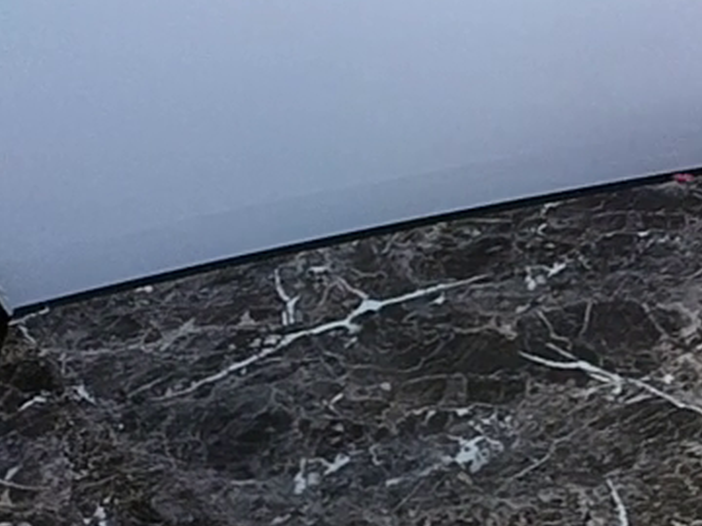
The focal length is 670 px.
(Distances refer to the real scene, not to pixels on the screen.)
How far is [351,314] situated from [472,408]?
136 millimetres

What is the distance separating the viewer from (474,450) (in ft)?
1.430

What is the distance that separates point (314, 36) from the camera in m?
0.518

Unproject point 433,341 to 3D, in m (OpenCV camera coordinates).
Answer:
(0.064, 0.061, 0.515)

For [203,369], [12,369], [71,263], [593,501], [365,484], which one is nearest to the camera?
[593,501]

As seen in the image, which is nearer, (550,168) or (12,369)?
(12,369)

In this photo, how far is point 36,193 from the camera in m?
0.574

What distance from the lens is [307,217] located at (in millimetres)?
633

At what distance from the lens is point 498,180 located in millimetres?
636

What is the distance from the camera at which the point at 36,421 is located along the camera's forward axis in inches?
20.25

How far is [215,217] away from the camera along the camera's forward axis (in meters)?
0.620

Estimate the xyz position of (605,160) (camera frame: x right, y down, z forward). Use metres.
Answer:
(0.255, -0.105, 0.637)

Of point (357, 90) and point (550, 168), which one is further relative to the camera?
point (550, 168)

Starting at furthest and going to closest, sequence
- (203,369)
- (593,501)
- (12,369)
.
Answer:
(12,369) > (203,369) > (593,501)

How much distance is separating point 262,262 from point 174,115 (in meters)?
0.157

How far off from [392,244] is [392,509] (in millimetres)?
262

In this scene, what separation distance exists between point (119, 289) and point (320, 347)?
0.244 metres

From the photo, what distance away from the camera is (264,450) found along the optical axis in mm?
464

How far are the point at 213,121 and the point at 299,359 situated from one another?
0.213m

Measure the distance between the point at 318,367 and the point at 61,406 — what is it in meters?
0.225

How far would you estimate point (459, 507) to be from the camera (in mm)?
407

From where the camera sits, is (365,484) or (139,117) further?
(139,117)

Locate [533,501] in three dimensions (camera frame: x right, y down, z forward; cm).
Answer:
(11.6, 15.3, 40.0)
